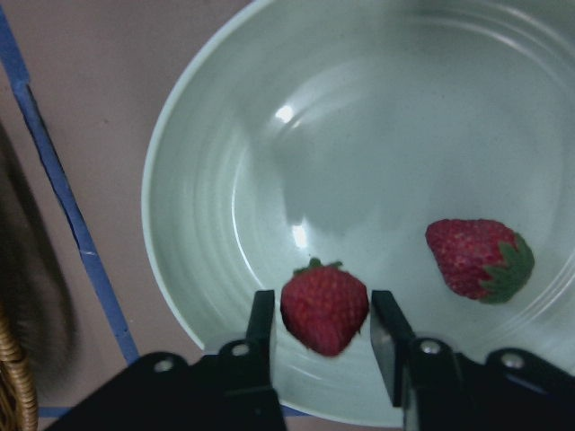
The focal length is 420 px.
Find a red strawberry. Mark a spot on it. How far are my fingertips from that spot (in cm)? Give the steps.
Where the fingertips would meet: at (325, 315), depth ≈ 15.9 cm
Red strawberry: at (483, 259), depth ≈ 15.1 cm
Ahead = object depth - fingertip depth = 15.1 - 15.9 = -0.8 cm
Right of the fingertips ≈ 5.6 cm
Down from the fingertips ≈ -2.2 cm
Total distance = √(ahead² + right² + down²) = √((-0.8)² + 5.6² + (-2.2)²) = 6.1 cm
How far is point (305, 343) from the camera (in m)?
0.145
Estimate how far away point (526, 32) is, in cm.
13.0
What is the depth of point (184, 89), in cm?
14.3
